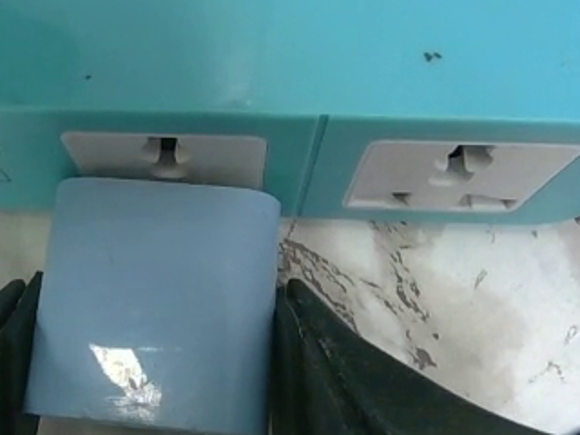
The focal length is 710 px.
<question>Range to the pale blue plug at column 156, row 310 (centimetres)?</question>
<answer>The depth is 11.5 centimetres.</answer>
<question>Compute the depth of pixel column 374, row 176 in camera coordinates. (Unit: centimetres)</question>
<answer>I'd estimate 12.7 centimetres.</answer>
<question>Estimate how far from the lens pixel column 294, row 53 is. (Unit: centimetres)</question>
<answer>Approximately 10.7 centimetres.</answer>
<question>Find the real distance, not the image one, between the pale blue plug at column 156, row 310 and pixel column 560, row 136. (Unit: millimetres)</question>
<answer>68 millimetres or so.</answer>
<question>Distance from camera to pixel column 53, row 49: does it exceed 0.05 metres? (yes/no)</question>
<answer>Yes</answer>
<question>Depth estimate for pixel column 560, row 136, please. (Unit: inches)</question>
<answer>Pixel column 560, row 136 sits about 4.4 inches away.</answer>
